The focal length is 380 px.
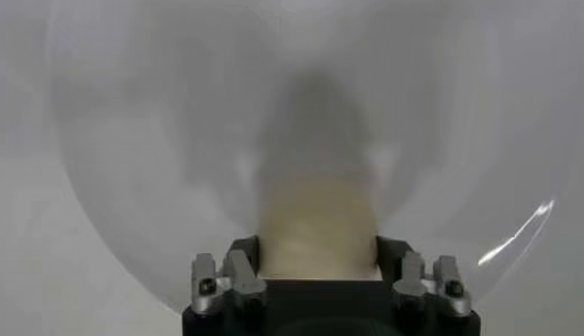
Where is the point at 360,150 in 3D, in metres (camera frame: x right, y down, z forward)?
(0.043, -0.011, 0.234)

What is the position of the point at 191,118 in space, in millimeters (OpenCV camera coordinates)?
(-60, -29, 224)

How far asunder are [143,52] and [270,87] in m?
0.076

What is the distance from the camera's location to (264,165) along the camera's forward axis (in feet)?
0.761

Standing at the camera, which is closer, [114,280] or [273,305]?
[273,305]

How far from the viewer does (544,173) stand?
0.241 m

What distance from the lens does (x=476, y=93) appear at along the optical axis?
0.233m

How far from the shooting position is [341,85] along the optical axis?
0.228 meters

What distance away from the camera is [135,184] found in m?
0.227

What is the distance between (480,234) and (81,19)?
27.4 centimetres

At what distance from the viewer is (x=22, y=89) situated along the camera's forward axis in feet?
0.722

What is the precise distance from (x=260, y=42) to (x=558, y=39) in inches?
7.42

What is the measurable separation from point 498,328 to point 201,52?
0.267 m

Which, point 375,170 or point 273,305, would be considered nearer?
point 273,305

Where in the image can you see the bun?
(317, 213)

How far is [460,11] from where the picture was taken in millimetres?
226

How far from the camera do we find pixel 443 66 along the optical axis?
23.0 centimetres
